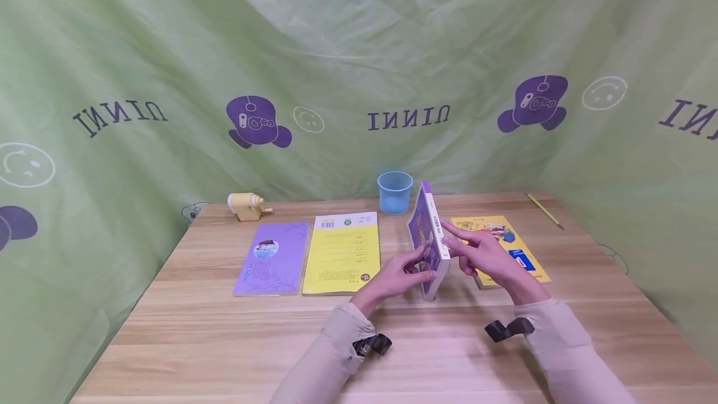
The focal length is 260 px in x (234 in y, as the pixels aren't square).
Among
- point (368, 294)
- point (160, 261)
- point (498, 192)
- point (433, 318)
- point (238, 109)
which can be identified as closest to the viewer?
point (368, 294)

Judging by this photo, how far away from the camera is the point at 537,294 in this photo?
0.371 metres

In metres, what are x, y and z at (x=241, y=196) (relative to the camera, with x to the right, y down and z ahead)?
(-0.300, -0.015, 0.664)

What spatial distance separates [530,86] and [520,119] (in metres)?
0.076

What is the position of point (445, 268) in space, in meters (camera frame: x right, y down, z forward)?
(0.140, 0.119, 0.428)

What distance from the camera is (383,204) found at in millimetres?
719

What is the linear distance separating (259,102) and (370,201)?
0.389m

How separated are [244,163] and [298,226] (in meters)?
0.229

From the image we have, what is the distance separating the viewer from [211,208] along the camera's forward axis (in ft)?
2.481

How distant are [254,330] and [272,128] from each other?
1.515 ft

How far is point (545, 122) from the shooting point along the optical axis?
599mm

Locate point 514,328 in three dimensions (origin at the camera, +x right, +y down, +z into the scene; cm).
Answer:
(22.3, 20.1, 37.6)

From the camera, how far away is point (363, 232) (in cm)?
63.7

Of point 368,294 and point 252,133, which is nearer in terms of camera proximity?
point 368,294

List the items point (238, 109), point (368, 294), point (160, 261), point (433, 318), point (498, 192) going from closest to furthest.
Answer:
point (368, 294)
point (433, 318)
point (238, 109)
point (160, 261)
point (498, 192)

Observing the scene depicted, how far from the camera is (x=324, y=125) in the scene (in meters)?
0.567

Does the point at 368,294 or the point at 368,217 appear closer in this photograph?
the point at 368,294

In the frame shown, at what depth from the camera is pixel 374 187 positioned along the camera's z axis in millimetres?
729

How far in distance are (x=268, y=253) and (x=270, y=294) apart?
11.0 cm

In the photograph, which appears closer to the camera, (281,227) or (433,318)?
(433,318)

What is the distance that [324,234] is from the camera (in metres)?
0.646

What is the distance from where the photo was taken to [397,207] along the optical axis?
71.0 cm

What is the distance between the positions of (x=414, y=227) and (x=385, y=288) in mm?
241
